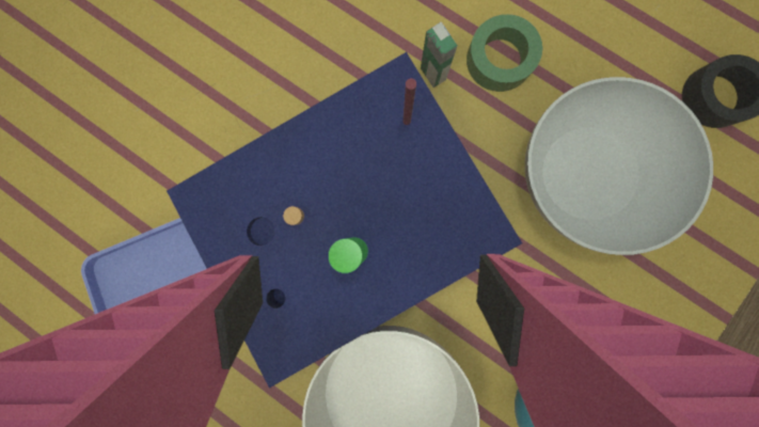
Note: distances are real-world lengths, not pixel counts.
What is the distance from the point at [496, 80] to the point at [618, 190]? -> About 4.9 inches
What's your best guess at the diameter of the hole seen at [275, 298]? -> About 0.4 inches
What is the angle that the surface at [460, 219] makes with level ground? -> About 0 degrees
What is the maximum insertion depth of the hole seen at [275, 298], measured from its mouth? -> About 0.6 inches
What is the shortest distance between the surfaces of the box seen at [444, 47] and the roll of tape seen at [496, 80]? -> About 0.8 inches
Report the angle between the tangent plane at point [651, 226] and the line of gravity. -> About 30 degrees
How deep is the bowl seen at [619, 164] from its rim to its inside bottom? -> About 1.5 inches
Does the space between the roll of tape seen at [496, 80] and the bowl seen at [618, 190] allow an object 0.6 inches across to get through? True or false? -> True
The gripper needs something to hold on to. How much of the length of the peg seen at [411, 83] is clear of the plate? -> About 2.2 inches
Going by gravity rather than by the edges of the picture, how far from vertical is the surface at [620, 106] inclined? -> About 35 degrees
